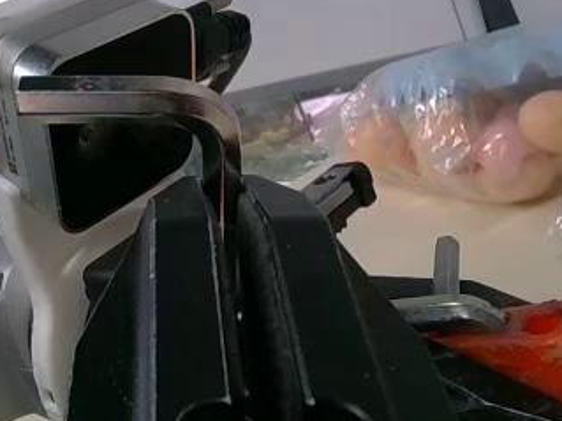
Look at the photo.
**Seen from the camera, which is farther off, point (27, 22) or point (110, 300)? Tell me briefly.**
Comparing how far point (27, 22) and point (110, 300) are from the camera, the farther is point (27, 22).

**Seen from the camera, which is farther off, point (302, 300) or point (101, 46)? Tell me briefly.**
Comparing how far point (302, 300) and point (101, 46) are from the camera, the farther is point (101, 46).

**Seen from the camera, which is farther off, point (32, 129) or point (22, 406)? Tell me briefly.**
Comparing how far point (32, 129) and point (22, 406) are from the camera, the farther is point (22, 406).

